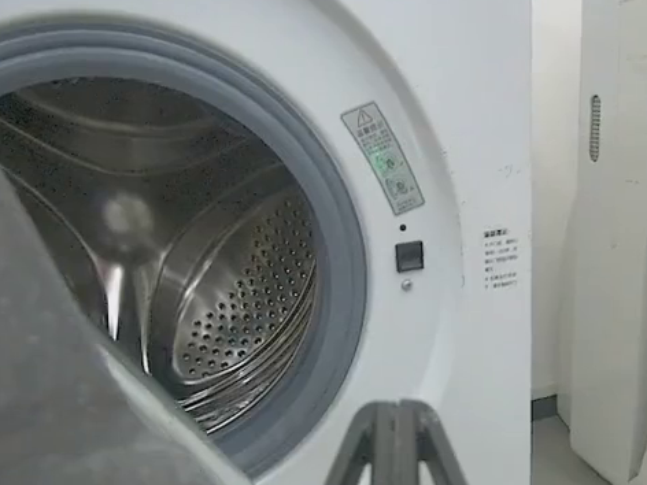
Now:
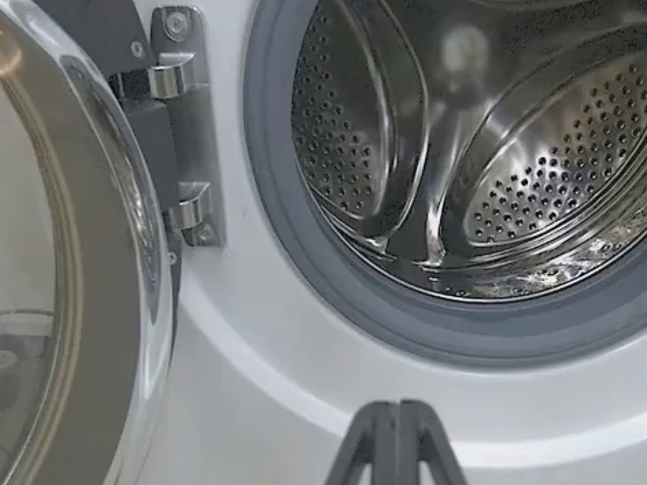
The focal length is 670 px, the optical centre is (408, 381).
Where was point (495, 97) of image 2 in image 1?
[165, 251]
